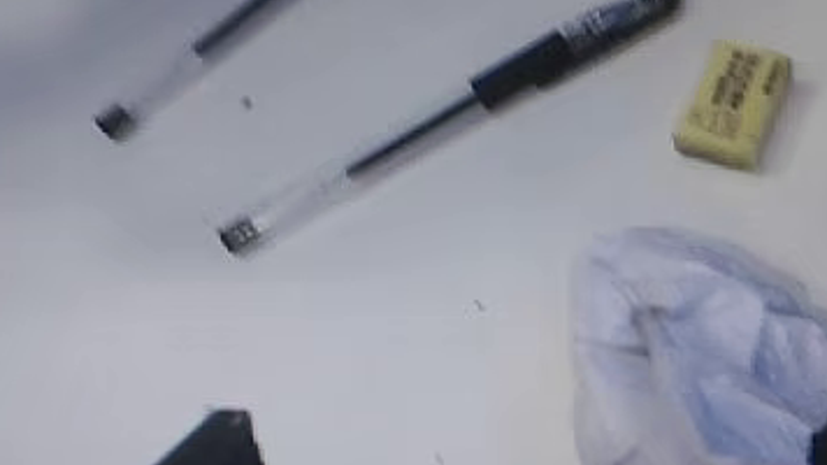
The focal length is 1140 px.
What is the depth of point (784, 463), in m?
0.213
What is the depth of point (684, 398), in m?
0.224
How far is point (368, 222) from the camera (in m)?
0.324
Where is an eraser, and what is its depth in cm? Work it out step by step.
Position in the image: (725, 126)
Opposite edges: (710, 161), (756, 47)
Span in pixels = √((756 − 710)² + (161 − 47)²) = 123 px
Actual span ≈ 3.4 cm
Distance from the camera = focal length × actual span ÷ span in pixels = 1140 × 3.4 ÷ 123 = 31.5 cm
